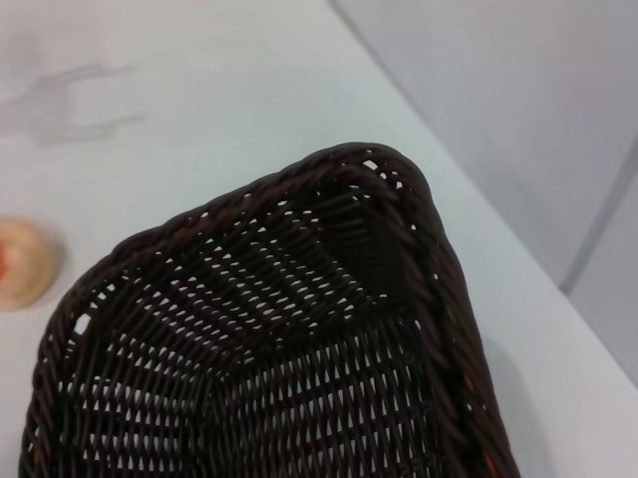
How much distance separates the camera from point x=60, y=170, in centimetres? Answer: Roughly 48.3 cm from the viewpoint.
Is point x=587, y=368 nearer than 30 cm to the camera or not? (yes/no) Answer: No.
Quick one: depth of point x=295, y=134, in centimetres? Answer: Close to 49.6 cm.
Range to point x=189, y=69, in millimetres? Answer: Looks like 542 mm.
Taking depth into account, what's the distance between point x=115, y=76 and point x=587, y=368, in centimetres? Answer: Looks like 44.5 cm.
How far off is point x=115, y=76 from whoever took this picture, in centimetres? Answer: 53.8 cm from the camera.
